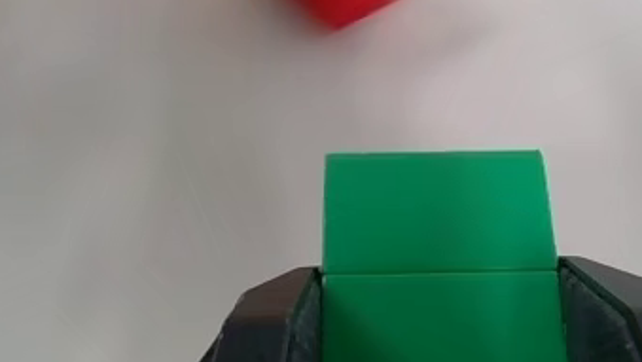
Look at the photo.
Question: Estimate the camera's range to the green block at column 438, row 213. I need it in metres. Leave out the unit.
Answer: 0.101

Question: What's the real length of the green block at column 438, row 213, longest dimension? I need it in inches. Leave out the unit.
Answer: 1.2

